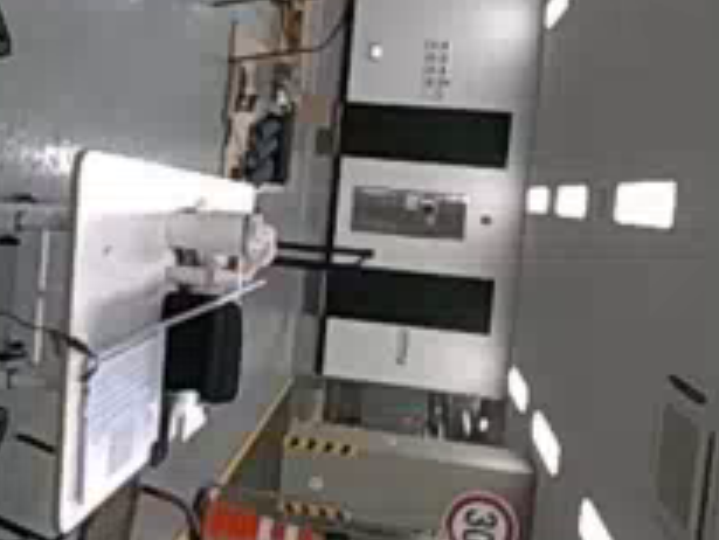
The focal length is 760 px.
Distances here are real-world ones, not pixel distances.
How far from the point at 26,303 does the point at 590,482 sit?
4.843 meters

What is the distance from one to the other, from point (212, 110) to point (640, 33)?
3451mm

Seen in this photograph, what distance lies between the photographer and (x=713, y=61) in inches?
172.77

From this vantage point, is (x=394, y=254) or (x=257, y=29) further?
(x=394, y=254)

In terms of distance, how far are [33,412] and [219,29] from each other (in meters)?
2.596

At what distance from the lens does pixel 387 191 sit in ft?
34.002

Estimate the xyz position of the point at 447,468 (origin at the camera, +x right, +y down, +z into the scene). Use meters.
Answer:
(0.880, 2.061, 8.184)

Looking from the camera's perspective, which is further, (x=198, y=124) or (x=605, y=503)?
(x=605, y=503)

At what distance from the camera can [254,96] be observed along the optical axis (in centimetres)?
505.0

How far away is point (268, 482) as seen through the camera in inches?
310.22

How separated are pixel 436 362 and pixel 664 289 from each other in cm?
577.4

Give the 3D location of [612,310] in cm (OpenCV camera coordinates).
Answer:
(187.0, 29.5, 597.7)

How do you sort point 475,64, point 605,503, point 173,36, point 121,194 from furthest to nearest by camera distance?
point 475,64 → point 605,503 → point 173,36 → point 121,194

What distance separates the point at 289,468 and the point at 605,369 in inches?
147.14

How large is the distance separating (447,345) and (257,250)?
9044mm

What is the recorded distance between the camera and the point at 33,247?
7.576ft

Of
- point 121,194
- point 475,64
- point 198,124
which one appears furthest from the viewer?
point 475,64

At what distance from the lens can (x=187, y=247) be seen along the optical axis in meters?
1.511

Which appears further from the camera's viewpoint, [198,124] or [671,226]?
[671,226]

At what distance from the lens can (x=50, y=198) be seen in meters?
2.443

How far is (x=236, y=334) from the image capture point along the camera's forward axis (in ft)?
5.202

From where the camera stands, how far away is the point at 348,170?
33.992ft

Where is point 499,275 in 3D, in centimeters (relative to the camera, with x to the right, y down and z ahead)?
(181.0, 5.7, 1033.4)
